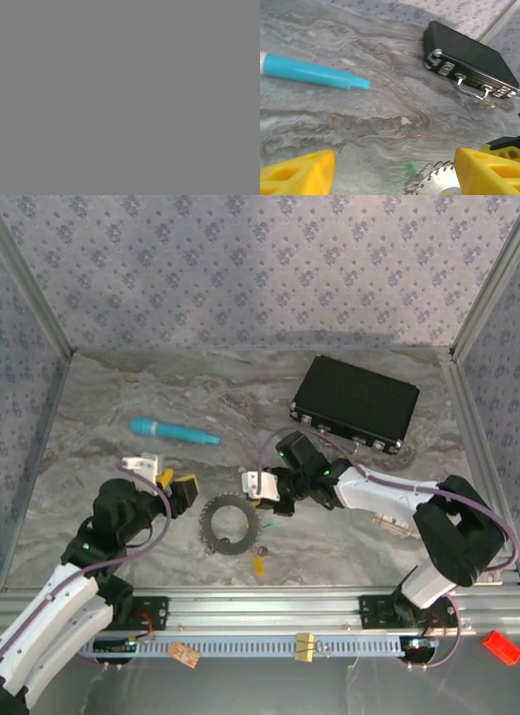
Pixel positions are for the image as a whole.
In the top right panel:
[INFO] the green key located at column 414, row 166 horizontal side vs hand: right
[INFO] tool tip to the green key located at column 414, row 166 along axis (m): 0.118
